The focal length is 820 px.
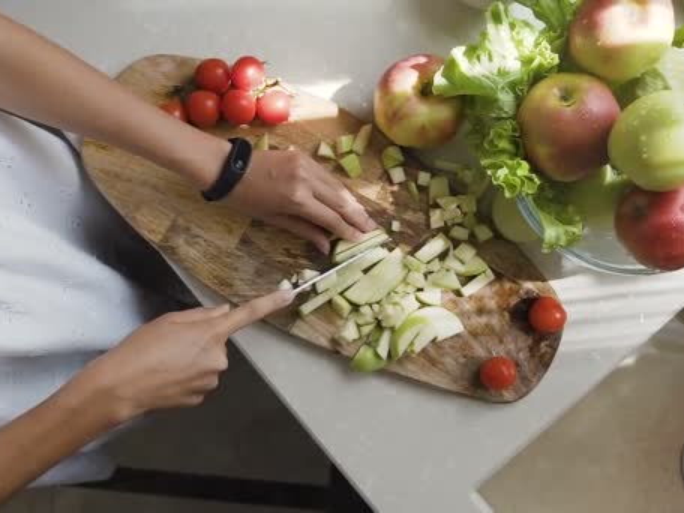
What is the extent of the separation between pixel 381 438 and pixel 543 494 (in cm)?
41

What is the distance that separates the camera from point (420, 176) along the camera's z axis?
3.15 feet

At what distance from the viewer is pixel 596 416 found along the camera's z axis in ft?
4.00

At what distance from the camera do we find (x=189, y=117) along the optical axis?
3.19ft

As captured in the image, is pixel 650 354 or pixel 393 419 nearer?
pixel 393 419

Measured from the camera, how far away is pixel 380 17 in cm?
101

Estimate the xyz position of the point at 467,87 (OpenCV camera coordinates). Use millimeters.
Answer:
(131, -177, 866)

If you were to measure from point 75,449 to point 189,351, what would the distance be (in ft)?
0.48

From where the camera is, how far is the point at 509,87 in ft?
2.81

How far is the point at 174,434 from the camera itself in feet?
4.95

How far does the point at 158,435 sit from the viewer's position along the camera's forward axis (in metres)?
1.51

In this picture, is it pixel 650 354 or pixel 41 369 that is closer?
pixel 41 369

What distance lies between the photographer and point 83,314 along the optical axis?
919 mm

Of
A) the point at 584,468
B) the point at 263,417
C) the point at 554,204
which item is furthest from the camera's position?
the point at 263,417

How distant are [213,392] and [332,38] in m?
0.74

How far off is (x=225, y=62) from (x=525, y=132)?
38cm

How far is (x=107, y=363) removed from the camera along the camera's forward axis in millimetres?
823

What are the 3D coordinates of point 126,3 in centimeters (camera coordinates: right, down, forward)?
(-26, -31, 101)

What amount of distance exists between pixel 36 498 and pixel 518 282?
1.04 meters

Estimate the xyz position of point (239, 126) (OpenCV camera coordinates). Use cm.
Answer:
(-12, -16, 98)

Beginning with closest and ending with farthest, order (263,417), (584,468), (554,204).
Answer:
(554,204), (584,468), (263,417)

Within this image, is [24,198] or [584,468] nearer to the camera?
[24,198]

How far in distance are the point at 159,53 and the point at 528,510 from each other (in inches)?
31.7
